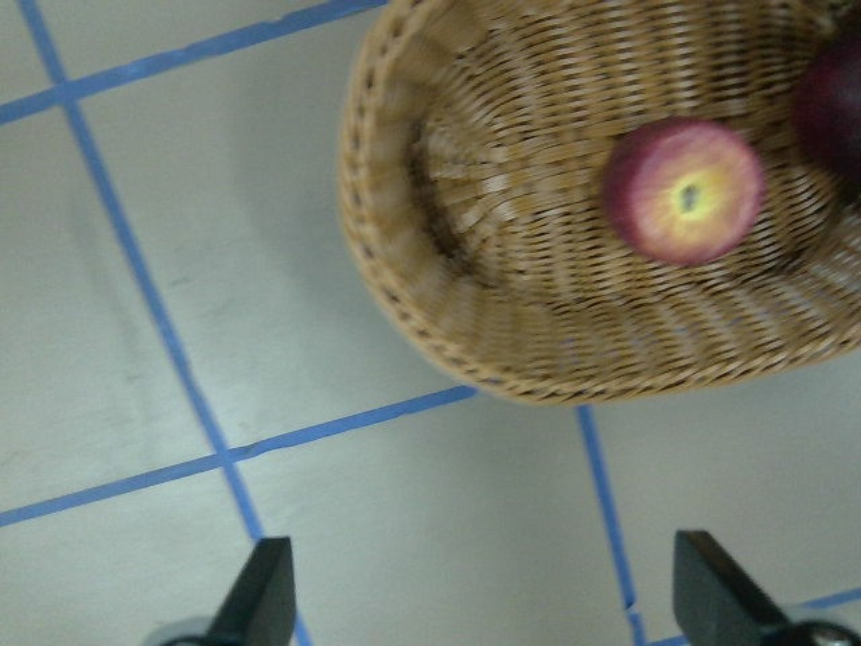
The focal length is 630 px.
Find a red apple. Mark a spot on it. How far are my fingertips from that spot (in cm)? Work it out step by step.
Where the fingertips would meet: pixel (479, 548), depth ≈ 16.0 cm
Red apple: pixel (682, 195), depth ≈ 29.6 cm
Forward = object depth − fingertip depth = 29.6 − 16.0 = 13.6 cm
Right of the fingertips ≈ 10.6 cm
Down from the fingertips ≈ -11.8 cm
Distance = √(forward² + right² + down²) = √(13.6² + 10.6² + (-11.8)²) = 20.9 cm
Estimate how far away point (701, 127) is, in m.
0.293
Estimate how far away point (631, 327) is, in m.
0.361
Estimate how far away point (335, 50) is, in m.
0.345
